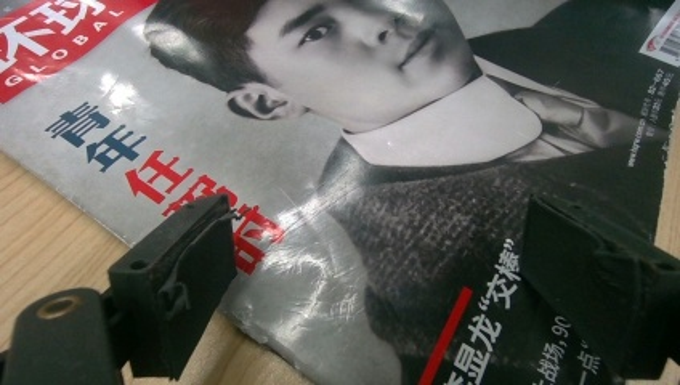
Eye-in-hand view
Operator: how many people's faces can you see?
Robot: just one
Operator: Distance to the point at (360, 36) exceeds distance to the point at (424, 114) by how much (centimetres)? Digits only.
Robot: 2
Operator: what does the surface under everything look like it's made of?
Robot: light wood
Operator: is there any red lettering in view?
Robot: yes, there is
